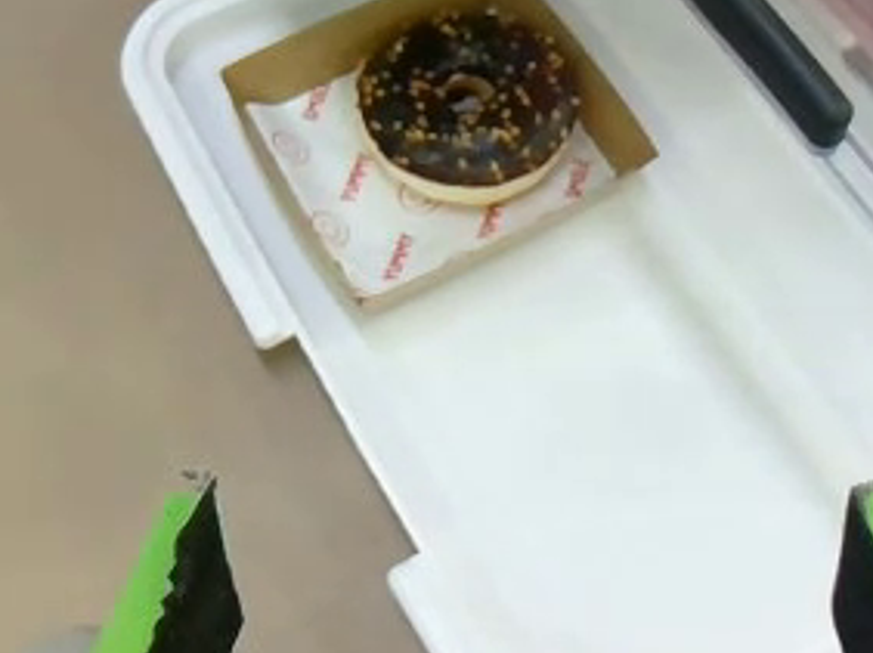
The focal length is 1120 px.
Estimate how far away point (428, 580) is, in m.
0.380
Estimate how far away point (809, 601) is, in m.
0.400
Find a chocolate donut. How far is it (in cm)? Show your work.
Location: (472, 91)
Edge pixels: (376, 154), (565, 60)
Span in pixels = √((565 - 376)² + (154 - 60)²) = 211 px
True span ≈ 9.2 cm
Depth = focal length · true span / span in pixels = 1120 · 9.2 / 211 = 48.8 cm
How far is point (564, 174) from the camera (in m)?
0.484
